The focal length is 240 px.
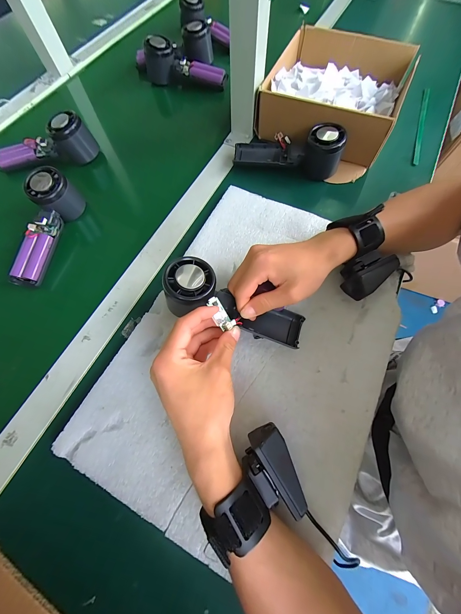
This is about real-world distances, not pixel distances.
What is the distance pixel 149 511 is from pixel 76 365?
6.78 inches

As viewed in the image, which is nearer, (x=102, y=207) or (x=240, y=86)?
(x=240, y=86)

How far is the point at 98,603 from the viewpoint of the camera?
0.21 m

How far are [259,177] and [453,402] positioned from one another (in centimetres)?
38.4

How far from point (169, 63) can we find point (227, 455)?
0.67 m

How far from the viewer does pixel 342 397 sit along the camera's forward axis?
0.26m

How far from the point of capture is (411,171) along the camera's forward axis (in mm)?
393

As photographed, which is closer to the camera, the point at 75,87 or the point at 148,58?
the point at 148,58

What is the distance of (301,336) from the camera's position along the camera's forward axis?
288mm

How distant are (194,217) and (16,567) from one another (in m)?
0.43

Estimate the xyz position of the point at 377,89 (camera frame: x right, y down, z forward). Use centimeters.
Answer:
(24.7, -36.5, 40.2)

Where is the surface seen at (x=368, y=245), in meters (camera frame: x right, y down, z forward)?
(0.150, -0.067, 0.260)

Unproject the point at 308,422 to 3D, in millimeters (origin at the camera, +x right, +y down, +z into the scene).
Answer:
(82, 120, 250)

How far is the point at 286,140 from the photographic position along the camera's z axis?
0.39m

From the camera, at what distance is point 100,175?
45.6 centimetres

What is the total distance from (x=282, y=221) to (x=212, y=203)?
109 millimetres

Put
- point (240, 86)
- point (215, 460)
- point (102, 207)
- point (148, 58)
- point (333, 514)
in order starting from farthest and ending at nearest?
point (102, 207) > point (148, 58) > point (240, 86) > point (333, 514) > point (215, 460)

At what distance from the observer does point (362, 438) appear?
24.4 centimetres

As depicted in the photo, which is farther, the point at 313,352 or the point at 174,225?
the point at 174,225

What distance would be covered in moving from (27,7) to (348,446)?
84.0 centimetres

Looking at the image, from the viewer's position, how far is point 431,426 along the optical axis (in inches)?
8.64

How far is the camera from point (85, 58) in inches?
21.37

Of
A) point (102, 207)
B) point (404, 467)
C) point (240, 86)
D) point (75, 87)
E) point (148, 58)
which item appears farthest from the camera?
point (102, 207)
